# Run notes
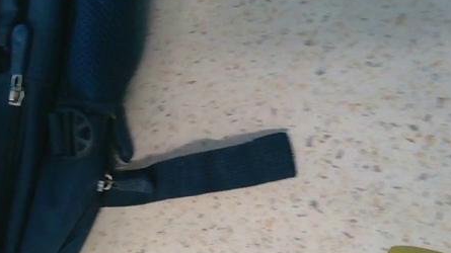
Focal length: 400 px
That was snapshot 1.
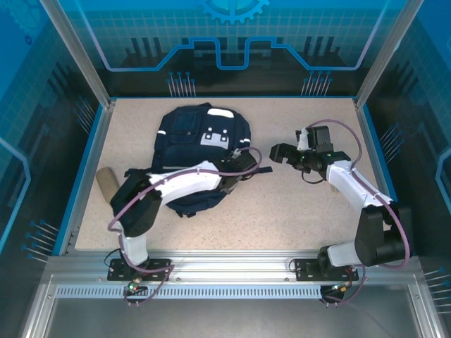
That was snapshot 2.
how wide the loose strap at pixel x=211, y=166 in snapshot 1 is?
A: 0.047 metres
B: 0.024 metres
B
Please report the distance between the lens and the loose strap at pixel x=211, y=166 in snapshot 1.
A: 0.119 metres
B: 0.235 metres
B
